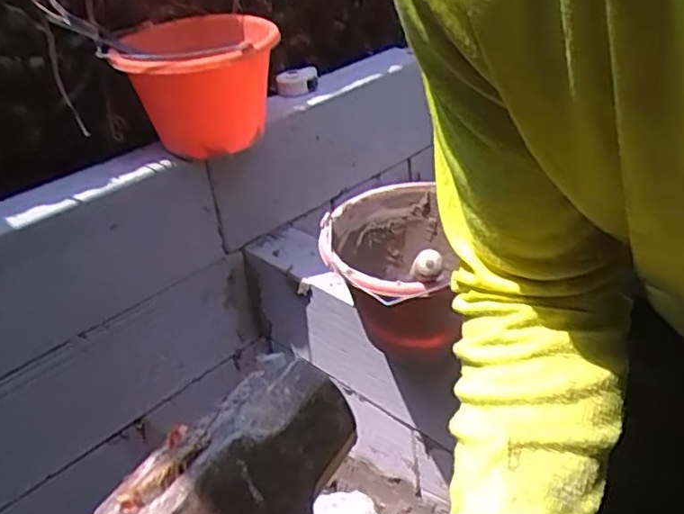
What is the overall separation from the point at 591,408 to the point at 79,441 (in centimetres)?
93.6

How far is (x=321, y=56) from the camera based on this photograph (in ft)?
4.36

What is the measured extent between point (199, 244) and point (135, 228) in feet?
0.40

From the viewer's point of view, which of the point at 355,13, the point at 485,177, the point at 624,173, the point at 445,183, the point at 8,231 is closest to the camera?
the point at 624,173

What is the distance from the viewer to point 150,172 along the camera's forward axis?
1010 millimetres

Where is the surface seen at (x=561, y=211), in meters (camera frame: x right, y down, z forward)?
(0.107, -0.022, 0.314)

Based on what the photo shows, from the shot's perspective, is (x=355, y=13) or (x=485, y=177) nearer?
(x=485, y=177)

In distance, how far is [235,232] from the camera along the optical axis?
1.14 metres

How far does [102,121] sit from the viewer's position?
1009 millimetres

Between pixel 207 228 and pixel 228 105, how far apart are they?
8.34 inches

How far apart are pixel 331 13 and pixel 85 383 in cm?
86.1

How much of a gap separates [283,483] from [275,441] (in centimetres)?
1.3

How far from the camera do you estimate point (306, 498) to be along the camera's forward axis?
7.80 inches

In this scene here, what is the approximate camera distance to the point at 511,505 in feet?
0.98

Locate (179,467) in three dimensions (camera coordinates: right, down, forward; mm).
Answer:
(-46, 59, 182)

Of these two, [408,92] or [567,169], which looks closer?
[567,169]

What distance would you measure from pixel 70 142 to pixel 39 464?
0.50 metres

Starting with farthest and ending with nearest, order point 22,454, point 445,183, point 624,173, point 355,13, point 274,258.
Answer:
point 355,13
point 274,258
point 22,454
point 445,183
point 624,173

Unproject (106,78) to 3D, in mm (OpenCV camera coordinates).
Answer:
(-377, -286, 1038)

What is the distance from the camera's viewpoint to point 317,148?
1224 millimetres

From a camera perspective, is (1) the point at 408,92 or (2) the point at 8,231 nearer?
(2) the point at 8,231

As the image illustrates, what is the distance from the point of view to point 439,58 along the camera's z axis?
28.8 centimetres

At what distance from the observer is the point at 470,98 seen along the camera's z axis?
0.29 metres
